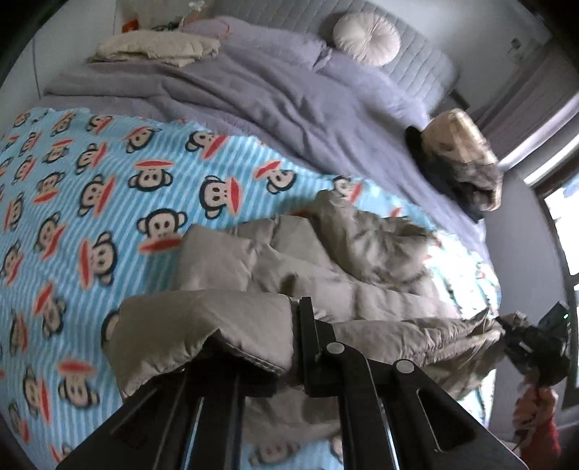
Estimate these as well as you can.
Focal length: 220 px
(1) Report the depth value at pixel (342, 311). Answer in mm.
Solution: approx. 281 mm
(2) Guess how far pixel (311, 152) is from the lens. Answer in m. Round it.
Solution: approx. 0.44 m
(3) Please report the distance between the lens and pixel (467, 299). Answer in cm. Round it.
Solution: approx. 49 cm
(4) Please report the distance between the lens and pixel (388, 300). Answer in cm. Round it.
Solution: approx. 31 cm
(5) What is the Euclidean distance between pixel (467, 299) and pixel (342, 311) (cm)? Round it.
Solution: approx. 50 cm
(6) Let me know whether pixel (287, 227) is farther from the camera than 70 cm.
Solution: no
